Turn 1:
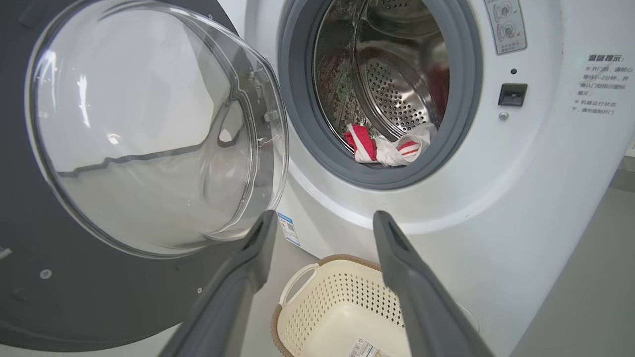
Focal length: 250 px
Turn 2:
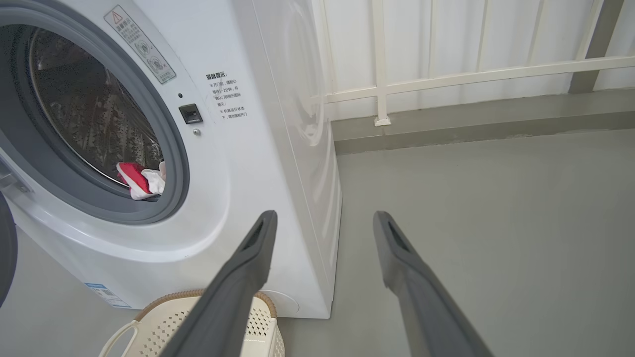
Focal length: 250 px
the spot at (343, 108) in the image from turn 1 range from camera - 66.7 cm
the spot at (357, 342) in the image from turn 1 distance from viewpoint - 47.7 cm
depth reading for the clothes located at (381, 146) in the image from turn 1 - 45.6 cm
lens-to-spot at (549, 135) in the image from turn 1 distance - 22.1 cm
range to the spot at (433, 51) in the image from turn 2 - 95.0 cm
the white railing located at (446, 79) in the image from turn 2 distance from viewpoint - 98.7 cm
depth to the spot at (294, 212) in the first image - 63.3 cm
